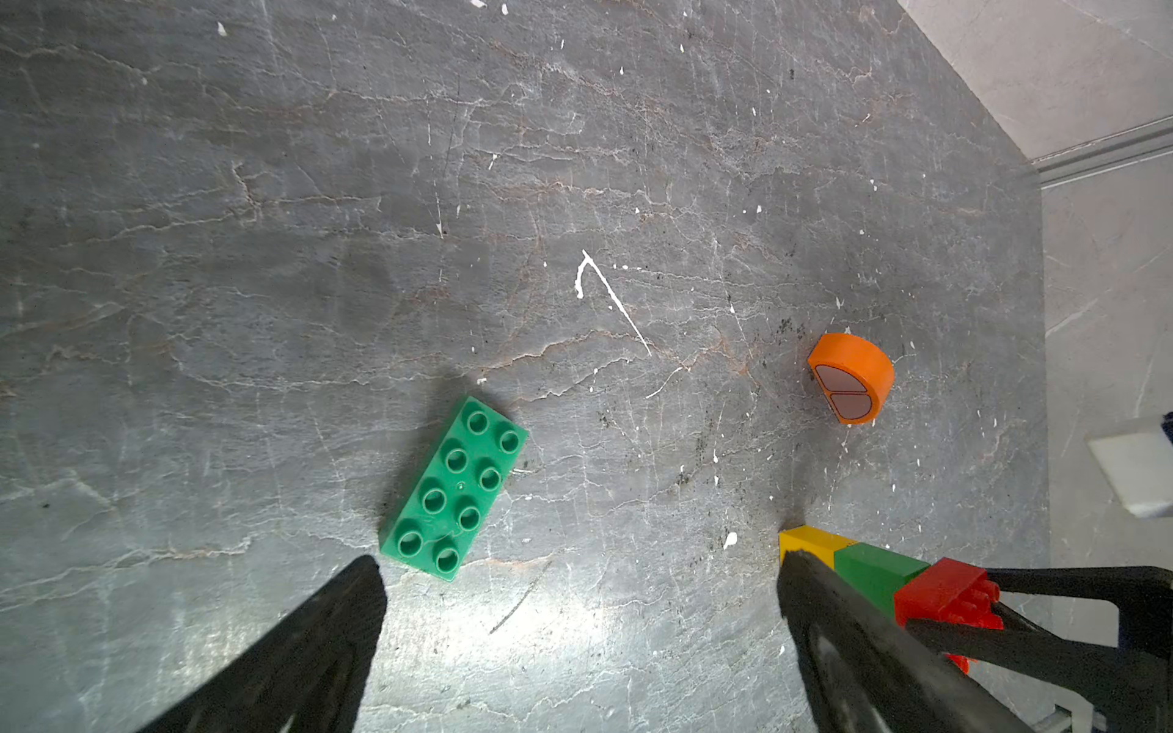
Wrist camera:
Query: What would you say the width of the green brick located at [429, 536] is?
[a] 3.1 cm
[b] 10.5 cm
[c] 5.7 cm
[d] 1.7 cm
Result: a
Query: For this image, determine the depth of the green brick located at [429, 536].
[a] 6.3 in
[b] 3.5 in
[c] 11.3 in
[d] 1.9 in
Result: a
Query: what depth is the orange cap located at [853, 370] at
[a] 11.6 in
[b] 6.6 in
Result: a
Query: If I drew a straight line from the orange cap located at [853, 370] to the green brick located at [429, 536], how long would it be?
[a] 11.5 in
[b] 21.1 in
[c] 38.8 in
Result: a
